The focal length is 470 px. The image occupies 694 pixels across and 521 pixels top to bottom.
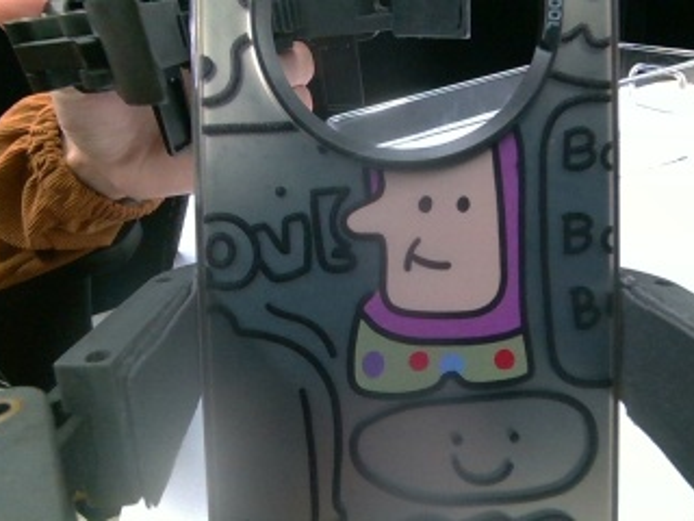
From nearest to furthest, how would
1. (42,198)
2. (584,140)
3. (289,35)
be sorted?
(584,140)
(289,35)
(42,198)

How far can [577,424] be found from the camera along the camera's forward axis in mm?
75

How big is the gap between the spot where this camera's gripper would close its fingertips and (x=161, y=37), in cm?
8.9

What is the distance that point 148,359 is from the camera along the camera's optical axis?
0.217ft

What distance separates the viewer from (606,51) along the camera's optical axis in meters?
0.072

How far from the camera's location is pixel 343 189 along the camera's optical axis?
0.244 ft

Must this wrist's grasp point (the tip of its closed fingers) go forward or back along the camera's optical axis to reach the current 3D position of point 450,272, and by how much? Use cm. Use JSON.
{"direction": "back", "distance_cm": 3.8}

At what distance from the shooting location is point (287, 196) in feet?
0.245

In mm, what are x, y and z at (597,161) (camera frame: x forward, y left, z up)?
(72, -39, 15)

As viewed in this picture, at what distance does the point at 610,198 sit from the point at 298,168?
0.162ft

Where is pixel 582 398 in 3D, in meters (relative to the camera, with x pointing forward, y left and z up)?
(0.074, -0.038, -0.022)

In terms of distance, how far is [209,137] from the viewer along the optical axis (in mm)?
76

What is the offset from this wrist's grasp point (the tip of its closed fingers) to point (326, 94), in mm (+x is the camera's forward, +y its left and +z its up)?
(106, 22, 83)

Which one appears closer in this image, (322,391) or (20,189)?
(322,391)

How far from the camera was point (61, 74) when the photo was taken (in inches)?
5.65

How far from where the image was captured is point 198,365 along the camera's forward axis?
8.6 cm

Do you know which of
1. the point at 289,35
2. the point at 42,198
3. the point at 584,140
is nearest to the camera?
the point at 584,140

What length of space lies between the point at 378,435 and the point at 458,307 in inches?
0.98

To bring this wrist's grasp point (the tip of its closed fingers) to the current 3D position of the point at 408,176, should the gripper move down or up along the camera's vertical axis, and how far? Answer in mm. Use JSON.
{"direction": "up", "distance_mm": 20}

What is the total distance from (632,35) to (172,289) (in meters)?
1.183

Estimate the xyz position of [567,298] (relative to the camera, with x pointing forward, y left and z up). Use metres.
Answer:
(0.073, -0.035, -0.006)

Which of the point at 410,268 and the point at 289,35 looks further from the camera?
the point at 289,35

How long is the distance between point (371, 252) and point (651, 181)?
0.337 meters

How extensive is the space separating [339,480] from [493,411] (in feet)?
0.091

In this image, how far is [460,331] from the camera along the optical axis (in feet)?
0.244

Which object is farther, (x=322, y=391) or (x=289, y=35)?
(x=289, y=35)
